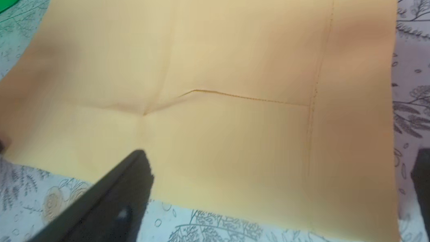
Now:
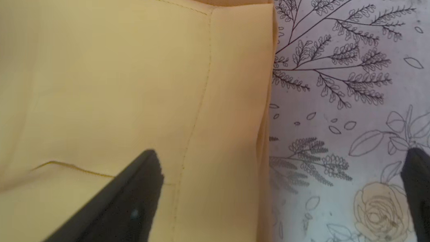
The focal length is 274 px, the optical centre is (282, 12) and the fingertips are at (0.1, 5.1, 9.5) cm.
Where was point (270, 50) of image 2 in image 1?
out of view
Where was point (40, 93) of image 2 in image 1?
[181, 38]
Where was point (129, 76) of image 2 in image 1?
[256, 24]
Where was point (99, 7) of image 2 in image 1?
out of view
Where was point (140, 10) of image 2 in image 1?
out of view
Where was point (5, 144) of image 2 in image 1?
[155, 79]
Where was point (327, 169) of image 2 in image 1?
out of view
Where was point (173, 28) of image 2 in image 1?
out of view
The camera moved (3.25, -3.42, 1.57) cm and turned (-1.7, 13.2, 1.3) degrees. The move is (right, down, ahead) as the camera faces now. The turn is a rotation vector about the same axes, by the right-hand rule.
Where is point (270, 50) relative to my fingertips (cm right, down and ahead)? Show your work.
In image 1: out of view, so can't triangulate
Depth by eye ≈ 15.6 cm
Right of the camera ≈ -0.7 cm
Down from the camera ≈ 2.0 cm
From the fingertips = (right, down, depth) - fingertips = (-0.7, 2.0, 15.6) - (0.1, 5.1, 9.5) = (-0.8, -3.1, 6.1) cm
If I closed now, would that point be between the fingertips? no
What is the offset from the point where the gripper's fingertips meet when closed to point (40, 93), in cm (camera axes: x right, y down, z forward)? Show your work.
In image 1: (181, 38)
Lens distortion: small
With the camera's turn undone = (181, 38) rotated by (1.7, -13.2, -1.3) degrees = (102, 36)
Disparity in x = 102 - 40 = 62 px
Pixels from centre = 102 - 282 = -180 px
Depth = (focal length * move right - pixels from centre * move ahead) / disparity = (274 * 3.25 - (-180) * 1.57) / 62 = (890.5 - (-282.6)) / 62 = 1173.1 / 62 = 18.9 cm
Right of the camera ≈ -16.7 cm
Down from the camera ≈ 5.3 cm
From the fingertips = (right, down, depth) - fingertips = (-16.7, 5.3, 18.9) - (0.1, 5.1, 9.5) = (-16.8, 0.2, 9.4) cm
If I closed now, would that point be between the fingertips? no
